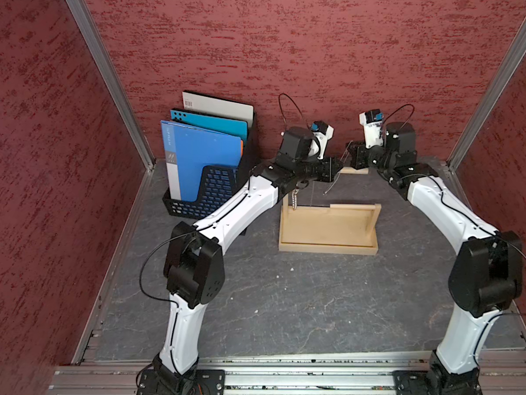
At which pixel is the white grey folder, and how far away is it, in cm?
(216, 107), 99.7 cm
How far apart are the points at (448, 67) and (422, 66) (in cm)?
8.4
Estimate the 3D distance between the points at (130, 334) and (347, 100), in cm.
93.9
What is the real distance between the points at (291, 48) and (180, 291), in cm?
71.4
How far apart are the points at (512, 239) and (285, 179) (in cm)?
40.3
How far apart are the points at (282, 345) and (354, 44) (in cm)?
84.6
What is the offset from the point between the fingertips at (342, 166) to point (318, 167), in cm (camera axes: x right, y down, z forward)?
-7.5, 1.2, -9.2
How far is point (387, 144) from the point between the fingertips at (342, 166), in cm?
16.1
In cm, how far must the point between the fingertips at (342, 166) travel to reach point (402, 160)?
18.3
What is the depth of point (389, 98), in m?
1.056
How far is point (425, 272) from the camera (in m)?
0.954
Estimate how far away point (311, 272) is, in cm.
94.7
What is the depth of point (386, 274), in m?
0.947
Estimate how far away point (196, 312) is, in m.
0.567
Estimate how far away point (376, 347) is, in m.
0.817
